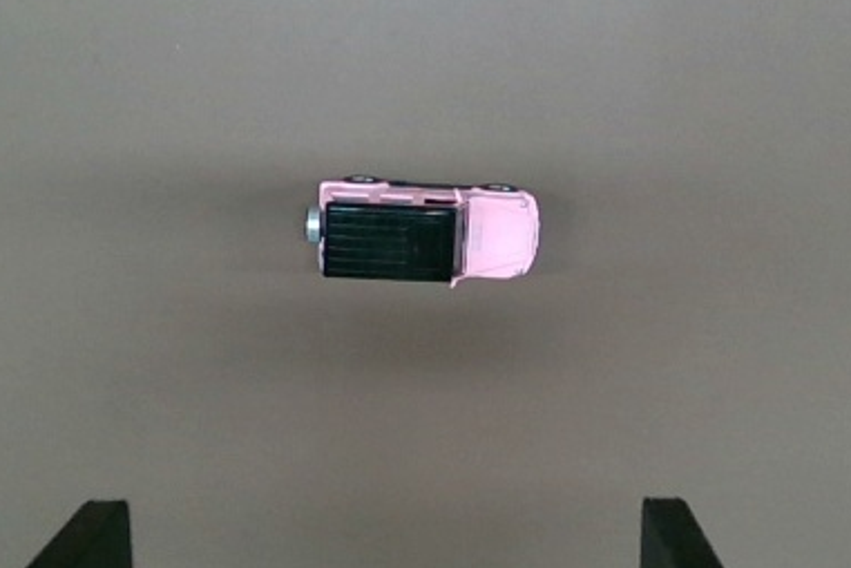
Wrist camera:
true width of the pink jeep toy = 5.4 centimetres
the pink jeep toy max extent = 13.0 centimetres
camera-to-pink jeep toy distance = 47.1 centimetres
